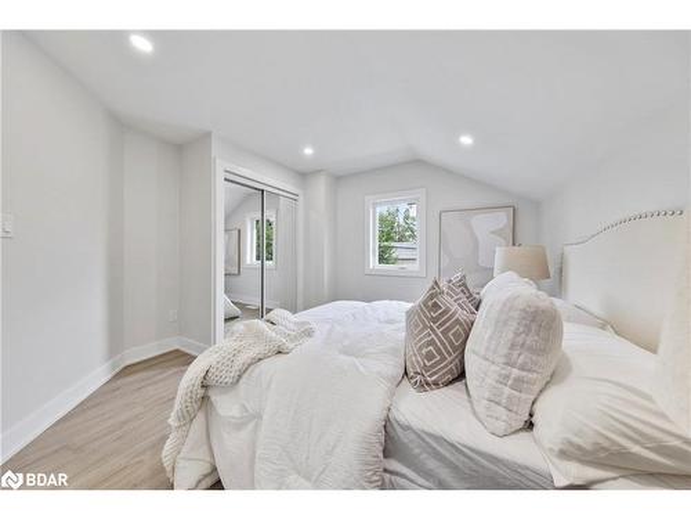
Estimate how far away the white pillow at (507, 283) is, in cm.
151.3
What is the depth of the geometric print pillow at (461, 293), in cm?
173.0
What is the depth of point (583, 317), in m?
1.394
